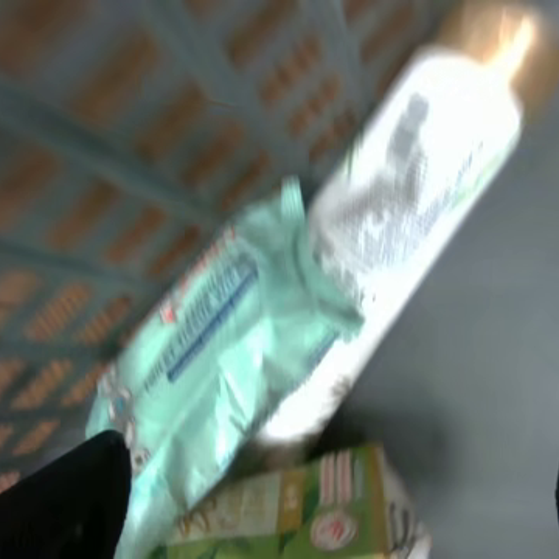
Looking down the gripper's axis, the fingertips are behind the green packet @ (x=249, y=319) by 7 cm.
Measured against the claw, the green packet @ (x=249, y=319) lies left.
